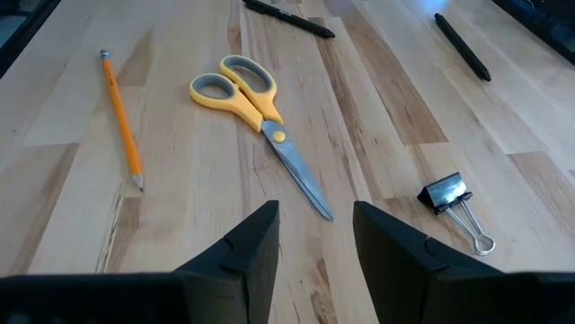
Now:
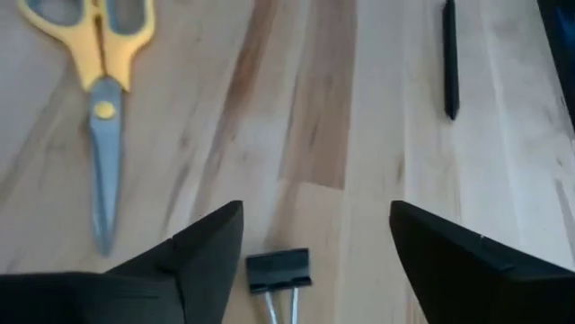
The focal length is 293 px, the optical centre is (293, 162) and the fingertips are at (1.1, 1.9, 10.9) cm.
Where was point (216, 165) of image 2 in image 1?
[362, 150]
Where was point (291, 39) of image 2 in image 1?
[355, 66]
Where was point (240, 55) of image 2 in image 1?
[332, 85]
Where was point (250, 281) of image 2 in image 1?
[432, 206]
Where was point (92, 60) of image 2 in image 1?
[255, 113]
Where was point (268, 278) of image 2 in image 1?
[443, 200]
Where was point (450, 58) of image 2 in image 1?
[461, 46]
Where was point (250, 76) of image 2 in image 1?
[346, 94]
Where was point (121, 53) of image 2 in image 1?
[268, 103]
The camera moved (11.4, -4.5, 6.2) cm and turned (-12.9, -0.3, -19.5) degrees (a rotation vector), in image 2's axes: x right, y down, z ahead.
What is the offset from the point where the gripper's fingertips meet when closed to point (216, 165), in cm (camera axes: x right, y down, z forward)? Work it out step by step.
Same point in image 1: (362, 150)
Lens distortion: small
Corrected for the turn = (362, 150) rotated by (12.9, 0.3, 19.5) degrees = (377, 109)
Shift in x = 377 - 216 = 161 px
Pixels from centre = 377 - 293 = 84 px
Depth = (focal length * move right - pixels from centre * move ahead) / shift = (293 * 11.4 - 84 * 6.2) / 161 = (3340.2 - 520.8) / 161 = 2819.4 / 161 = 17.5 cm
Right of the camera = (x - centre x) * depth / focal length = (216 - 293) * 17.5 / 293 = -4.6 cm
Down from the camera = (y - centre y) * depth / focal length = (165 - 162) * 17.5 / 293 = 0.2 cm
Offset = (right, down, depth) - fingertips = (-4.6, 0.2, 17.5) - (1.1, 1.9, 10.9) = (-5.7, -1.7, 6.6) cm
Between the fingers? no
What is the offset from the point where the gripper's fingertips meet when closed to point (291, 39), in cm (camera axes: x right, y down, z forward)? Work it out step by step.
Same point in image 1: (355, 66)
Lens distortion: small
Corrected for the turn = (355, 66) rotated by (12.9, 0.3, 19.5) degrees = (406, 18)
Shift in x = 406 - 291 = 115 px
Pixels from centre = 406 - 293 = 113 px
Depth = (focal length * move right - pixels from centre * move ahead) / shift = (293 * 11.4 - 113 * 6.2) / 115 = (3340.2 - 700.6) / 115 = 2639.6 / 115 = 23.0 cm
Right of the camera = (x - centre x) * depth / focal length = (291 - 293) * 23.0 / 293 = -0.2 cm
Down from the camera = (y - centre y) * depth / focal length = (39 - 162) * 23.0 / 293 = -9.7 cm
Offset = (right, down, depth) - fingertips = (-0.2, -9.7, 23.0) - (1.1, 1.9, 10.9) = (-1.3, -11.6, 12.1) cm
Between the fingers? no
